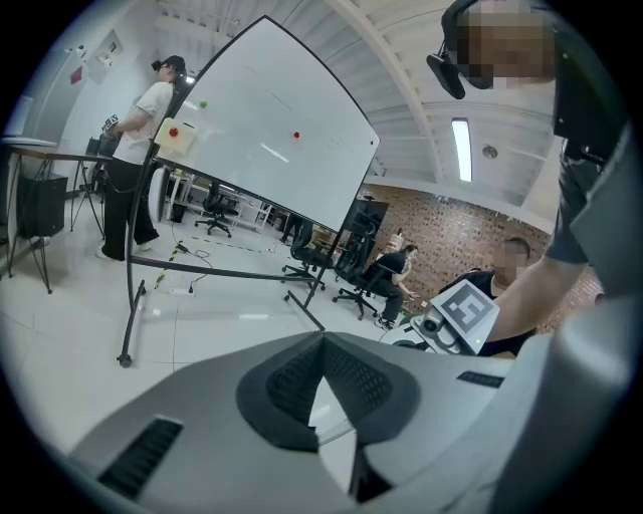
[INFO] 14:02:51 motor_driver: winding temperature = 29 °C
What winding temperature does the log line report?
29 °C

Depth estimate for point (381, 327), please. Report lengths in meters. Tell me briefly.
About 2.11 m.

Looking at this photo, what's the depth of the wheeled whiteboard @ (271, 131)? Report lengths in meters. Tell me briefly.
The depth is 0.68 m.

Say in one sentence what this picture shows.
It is a wide-angle view from a gripper of people in a bright workshop-like room with a board on a stand, office chairs and a brick wall.

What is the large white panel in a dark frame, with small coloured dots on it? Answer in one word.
Whiteboard

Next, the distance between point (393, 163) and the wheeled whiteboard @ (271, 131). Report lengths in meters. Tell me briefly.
Straight line: 4.24 m.

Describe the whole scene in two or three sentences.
A fisheye view shows a bright indoor workspace with a pale floor, a white beamed ceiling and a brick wall at the back. A tilted-looking board on a dark frame stands near the middle, with black office chairs behind it and several people around the room. In the foreground are grey gripper parts, and on the right a person's arm reaches toward a device with a black-and-white square marker.

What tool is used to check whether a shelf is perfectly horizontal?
A spirit level

